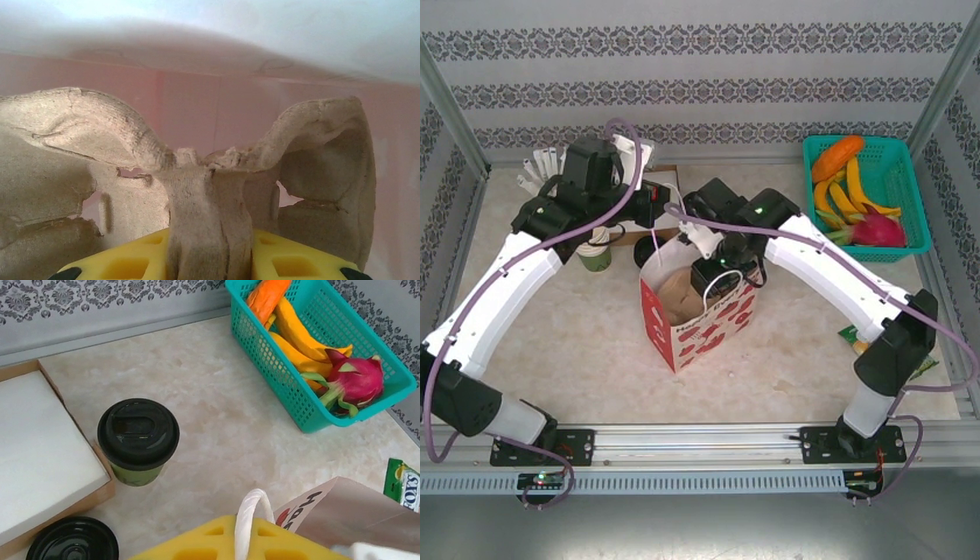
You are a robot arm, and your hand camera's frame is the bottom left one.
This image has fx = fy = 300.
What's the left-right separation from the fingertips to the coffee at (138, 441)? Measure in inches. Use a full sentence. The side-to-side move that centers the gripper on the coffee at (138, 441) is 4.3 inches left.
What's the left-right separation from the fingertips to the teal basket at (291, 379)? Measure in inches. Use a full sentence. The side-to-side move that centers the gripper on the teal basket at (291, 379) is 3.2 inches right.
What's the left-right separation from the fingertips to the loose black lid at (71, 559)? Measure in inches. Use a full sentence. The side-to-side move that centers the gripper on the loose black lid at (71, 559) is 7.4 inches left.
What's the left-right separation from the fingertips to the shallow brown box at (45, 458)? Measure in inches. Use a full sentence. The side-to-side move that centers the gripper on the shallow brown box at (45, 458) is 9.3 inches left.
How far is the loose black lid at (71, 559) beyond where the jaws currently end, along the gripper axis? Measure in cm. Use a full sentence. Depth-wise, along the approach, the loose black lid at (71, 559) lies in front of the fingers by 15.9 centimeters.
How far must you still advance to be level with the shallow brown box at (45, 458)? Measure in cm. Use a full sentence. Projected onto the approach axis, the distance from the fingertips to the shallow brown box at (45, 458) comes to 23.2 centimeters.
